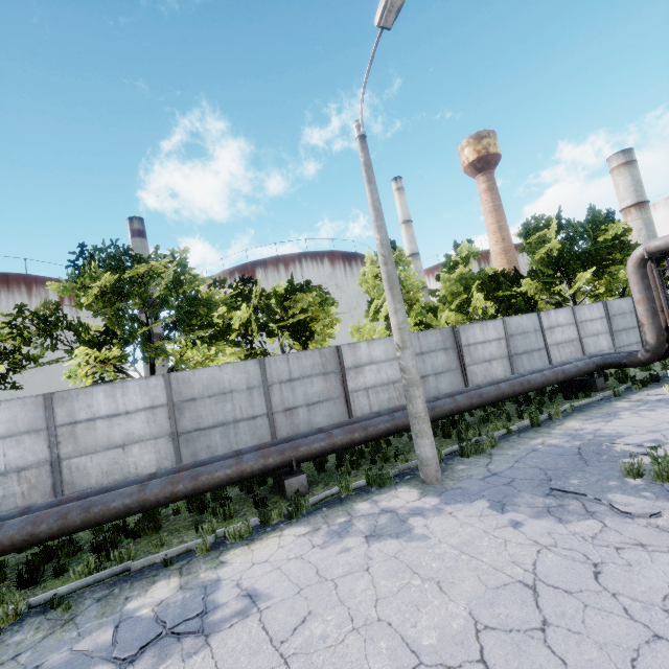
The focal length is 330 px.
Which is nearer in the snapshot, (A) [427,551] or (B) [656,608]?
(B) [656,608]

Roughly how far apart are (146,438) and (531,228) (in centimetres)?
2458

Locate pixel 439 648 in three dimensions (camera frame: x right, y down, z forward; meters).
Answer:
(1.09, 3.25, 3.46)

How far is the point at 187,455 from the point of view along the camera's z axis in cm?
1011

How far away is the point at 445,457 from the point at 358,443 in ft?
8.02

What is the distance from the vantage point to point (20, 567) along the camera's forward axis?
24.0 feet

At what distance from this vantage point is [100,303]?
10.8 metres

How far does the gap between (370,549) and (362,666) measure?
2.08m

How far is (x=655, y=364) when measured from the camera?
17125 mm

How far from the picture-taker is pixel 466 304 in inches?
754

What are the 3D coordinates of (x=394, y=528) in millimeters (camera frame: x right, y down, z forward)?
(1076, 3471, 5988)

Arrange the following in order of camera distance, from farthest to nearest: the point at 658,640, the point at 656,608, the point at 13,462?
the point at 13,462, the point at 656,608, the point at 658,640

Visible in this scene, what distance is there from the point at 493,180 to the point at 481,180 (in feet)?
7.68

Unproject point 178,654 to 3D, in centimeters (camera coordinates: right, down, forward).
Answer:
(-188, 386, 403)

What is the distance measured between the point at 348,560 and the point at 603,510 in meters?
4.14

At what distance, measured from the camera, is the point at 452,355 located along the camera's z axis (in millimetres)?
14719

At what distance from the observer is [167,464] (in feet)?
32.5

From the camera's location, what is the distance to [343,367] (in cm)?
1241

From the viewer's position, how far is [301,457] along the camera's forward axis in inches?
333

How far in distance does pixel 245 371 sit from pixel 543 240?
2137 centimetres

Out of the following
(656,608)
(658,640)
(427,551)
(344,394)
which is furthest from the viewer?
(344,394)

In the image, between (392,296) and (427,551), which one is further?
(392,296)

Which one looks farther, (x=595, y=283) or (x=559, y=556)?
(x=595, y=283)
